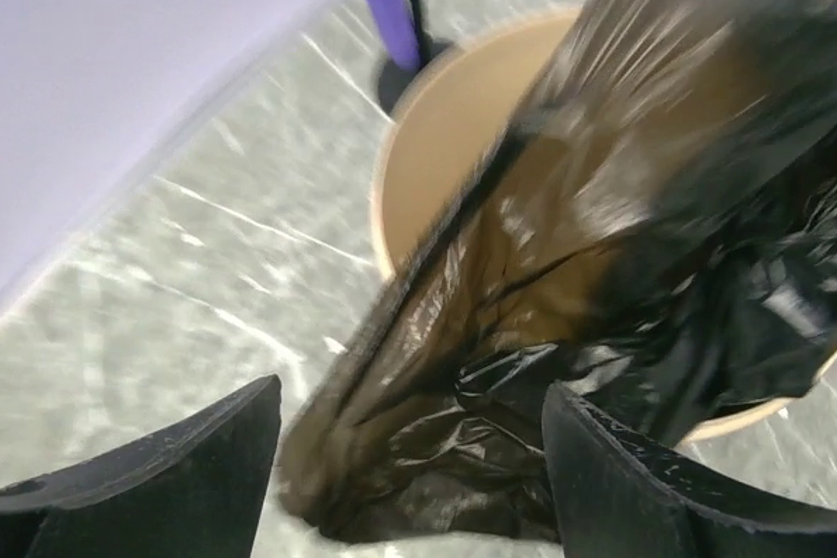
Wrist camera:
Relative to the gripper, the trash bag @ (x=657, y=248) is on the right.
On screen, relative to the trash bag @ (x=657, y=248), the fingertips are lower.
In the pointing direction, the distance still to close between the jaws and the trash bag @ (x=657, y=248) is 3.5cm.
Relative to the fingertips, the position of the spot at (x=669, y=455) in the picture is lower.
